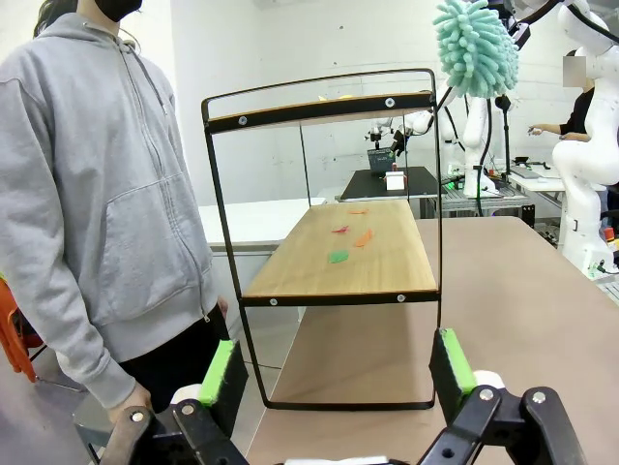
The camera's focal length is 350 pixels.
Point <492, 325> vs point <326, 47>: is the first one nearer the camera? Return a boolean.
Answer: true
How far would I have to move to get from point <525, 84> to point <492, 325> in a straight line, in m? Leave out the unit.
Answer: 3.41
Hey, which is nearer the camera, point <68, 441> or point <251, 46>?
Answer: point <68, 441>
